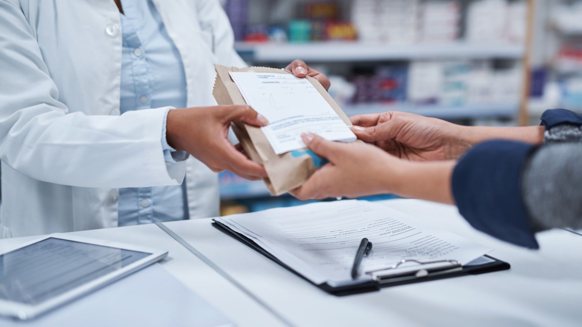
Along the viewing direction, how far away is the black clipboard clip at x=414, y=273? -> 890mm
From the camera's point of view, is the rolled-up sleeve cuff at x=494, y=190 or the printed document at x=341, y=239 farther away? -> The printed document
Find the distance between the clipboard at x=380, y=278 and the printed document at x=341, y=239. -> 127mm
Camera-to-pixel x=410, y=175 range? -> 865mm
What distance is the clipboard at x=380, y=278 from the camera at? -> 876mm
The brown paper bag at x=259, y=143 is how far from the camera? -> 944mm
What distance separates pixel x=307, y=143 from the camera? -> 949mm
